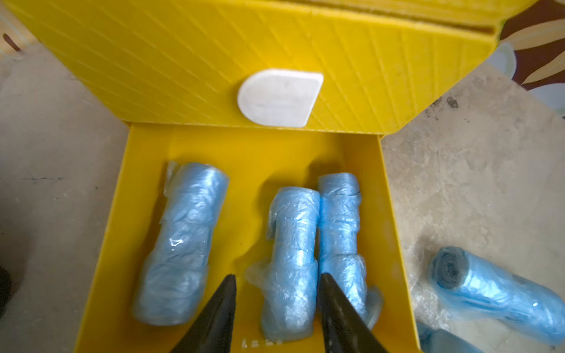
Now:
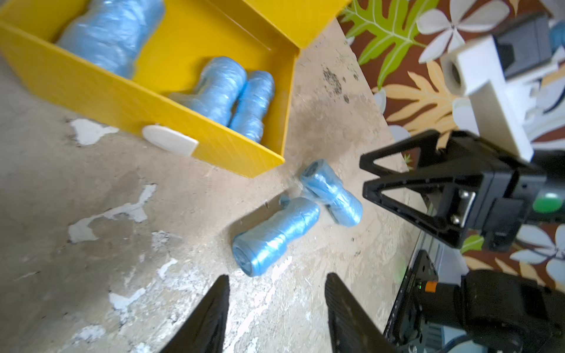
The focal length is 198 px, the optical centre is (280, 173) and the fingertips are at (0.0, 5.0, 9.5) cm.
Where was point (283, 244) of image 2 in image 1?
out of view
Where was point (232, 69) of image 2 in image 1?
[301, 206]
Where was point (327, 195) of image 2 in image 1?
[493, 306]
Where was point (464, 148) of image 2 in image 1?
out of view
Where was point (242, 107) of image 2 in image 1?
[327, 243]
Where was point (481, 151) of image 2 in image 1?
out of view
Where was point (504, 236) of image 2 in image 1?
out of view
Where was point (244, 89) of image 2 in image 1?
[321, 212]
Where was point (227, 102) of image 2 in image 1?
[308, 256]
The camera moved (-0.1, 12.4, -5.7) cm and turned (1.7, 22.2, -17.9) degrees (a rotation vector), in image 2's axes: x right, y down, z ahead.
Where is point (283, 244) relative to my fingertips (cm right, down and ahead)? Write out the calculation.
Same point in image 1: out of view, so can't triangulate
Depth ≈ 19.3 cm
Right of the camera ≈ 0.3 cm
Down from the camera ≈ 6.5 cm
From the fingertips = (right, down, depth) - fingertips = (0.3, 6.5, 19.3) - (0.0, 5.0, 9.5) = (0.3, 1.5, 9.8) cm
Between the fingers? no
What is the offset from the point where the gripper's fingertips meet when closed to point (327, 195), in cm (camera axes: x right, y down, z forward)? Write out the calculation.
Same point in image 1: (493, 306)
Lens distortion: small
With the camera's turn undone = (493, 306) rotated by (-1.7, -22.2, 17.9) degrees = (338, 320)
Shift in y = 320 - 195 = 125 px
Pixels from centre = 320 - 173 = 147 px
Depth = (focal length × move down - pixels from centre × move ahead) / shift = (198 × 12.4 - 147 × (-5.7)) / 125 = (2455.2 - (-837.9)) / 125 = 3293.1 / 125 = 26.3 cm
Right of the camera ≈ 6.3 cm
Down from the camera ≈ 2.7 cm
From the fingertips = (right, down, depth) - fingertips = (6.3, 2.7, 26.3) - (0.0, 5.0, 9.5) = (6.3, -2.3, 16.8) cm
Between the fingers? no
